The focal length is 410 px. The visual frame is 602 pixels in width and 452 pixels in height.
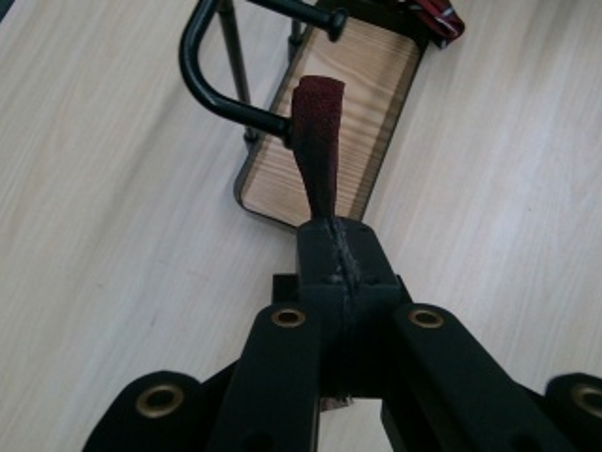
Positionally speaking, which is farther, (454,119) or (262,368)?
(454,119)

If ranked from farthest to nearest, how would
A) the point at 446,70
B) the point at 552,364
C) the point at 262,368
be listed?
the point at 446,70
the point at 552,364
the point at 262,368

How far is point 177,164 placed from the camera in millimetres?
342

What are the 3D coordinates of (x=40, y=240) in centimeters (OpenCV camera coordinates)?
(-21.4, 1.2, 33.0)

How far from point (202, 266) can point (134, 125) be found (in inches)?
5.43

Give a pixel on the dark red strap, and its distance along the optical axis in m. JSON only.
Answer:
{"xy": [316, 121], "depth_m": 0.119}

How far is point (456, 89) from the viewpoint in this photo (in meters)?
0.354

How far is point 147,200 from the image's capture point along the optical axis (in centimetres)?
33.6

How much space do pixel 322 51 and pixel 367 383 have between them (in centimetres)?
32.3

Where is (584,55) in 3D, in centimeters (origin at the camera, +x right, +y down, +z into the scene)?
(24.9, -15.0, 35.9)

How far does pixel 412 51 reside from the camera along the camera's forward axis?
0.351m

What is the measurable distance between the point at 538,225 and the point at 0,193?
0.445 metres

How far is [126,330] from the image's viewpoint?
1.033 feet

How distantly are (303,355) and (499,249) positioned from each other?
0.305m

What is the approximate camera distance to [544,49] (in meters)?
0.361

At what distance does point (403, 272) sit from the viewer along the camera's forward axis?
0.323m

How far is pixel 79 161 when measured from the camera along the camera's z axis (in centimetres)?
34.3

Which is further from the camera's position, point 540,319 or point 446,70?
point 446,70
